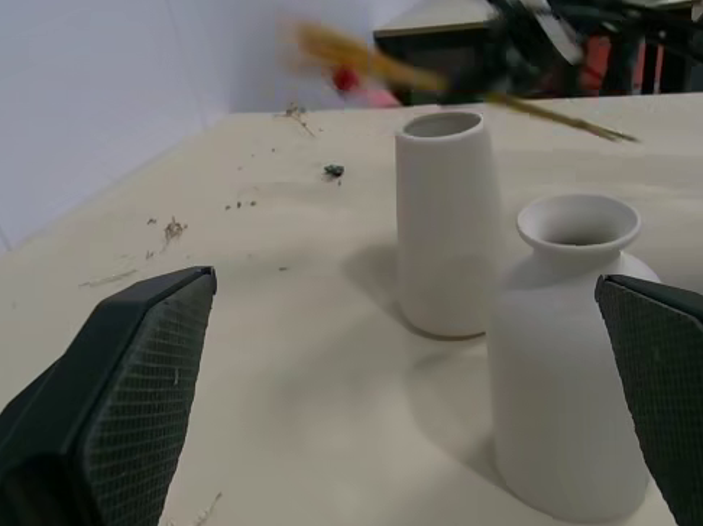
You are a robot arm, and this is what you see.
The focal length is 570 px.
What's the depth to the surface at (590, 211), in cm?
22.8 centimeters
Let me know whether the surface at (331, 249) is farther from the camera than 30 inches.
no
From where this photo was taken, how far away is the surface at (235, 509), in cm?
29.3 centimeters
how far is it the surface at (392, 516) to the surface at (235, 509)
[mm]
82 millimeters
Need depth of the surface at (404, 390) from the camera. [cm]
34.4 centimeters
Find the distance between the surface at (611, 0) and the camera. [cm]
37.2 centimeters
